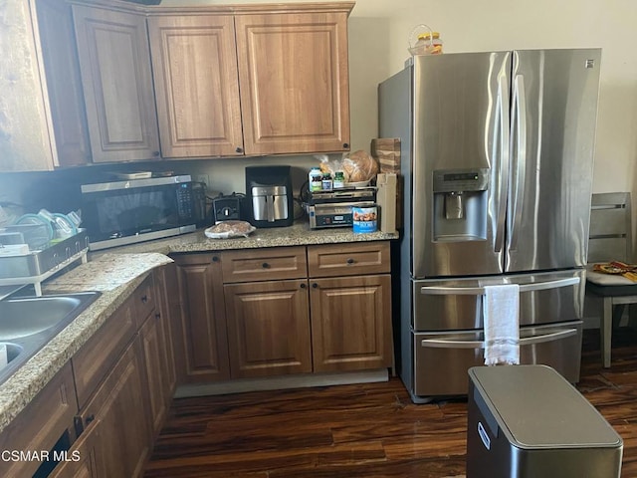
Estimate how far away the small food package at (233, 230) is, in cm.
250.0
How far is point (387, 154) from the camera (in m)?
2.625
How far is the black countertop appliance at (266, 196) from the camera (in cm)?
273.2
